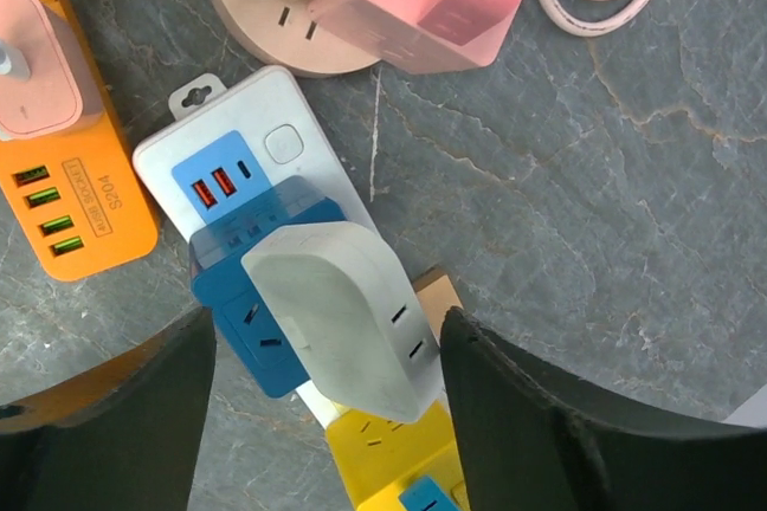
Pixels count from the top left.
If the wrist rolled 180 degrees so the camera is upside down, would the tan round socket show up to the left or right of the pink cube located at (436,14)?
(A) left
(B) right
B
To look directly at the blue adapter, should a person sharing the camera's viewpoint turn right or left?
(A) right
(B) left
B
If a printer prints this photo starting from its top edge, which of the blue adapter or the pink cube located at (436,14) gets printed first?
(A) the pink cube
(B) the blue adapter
A
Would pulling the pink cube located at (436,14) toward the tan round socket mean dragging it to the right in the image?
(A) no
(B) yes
A
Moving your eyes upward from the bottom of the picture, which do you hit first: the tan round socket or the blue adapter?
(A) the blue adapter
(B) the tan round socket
A
